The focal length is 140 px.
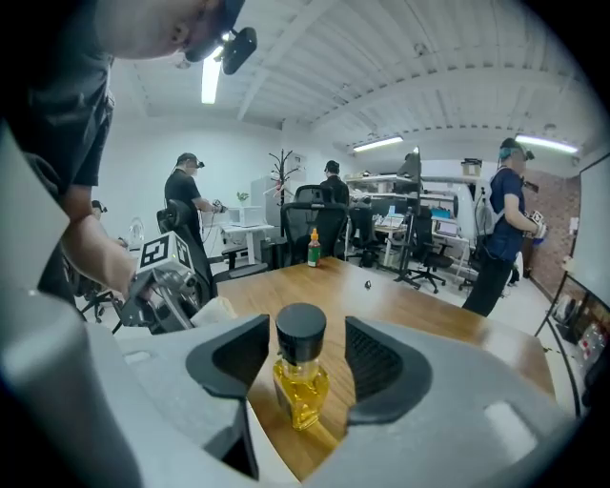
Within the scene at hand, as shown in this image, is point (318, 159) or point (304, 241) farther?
point (318, 159)

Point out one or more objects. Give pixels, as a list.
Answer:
- bottle (301, 381)

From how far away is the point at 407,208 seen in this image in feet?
5.475

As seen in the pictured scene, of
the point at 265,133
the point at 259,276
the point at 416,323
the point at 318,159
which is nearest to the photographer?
the point at 416,323

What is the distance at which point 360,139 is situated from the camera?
10.643 feet

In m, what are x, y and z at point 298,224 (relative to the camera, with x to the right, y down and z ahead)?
(-0.055, -0.155, 1.092)

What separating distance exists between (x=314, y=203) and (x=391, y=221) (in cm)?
192.0

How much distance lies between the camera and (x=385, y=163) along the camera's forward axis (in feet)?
11.479

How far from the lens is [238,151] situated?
7.680ft

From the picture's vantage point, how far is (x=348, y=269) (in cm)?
66.0

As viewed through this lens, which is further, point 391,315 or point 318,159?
point 318,159

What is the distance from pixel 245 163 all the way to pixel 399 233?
313.6 cm

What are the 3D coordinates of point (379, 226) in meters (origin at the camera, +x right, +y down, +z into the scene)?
(1.319, -0.328, 2.403)

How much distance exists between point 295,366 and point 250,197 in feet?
9.585

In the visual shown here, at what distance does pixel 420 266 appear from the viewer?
2.265 meters

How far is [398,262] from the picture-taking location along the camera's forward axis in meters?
2.598

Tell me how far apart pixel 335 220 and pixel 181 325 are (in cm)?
108.7

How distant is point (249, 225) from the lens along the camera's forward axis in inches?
69.21
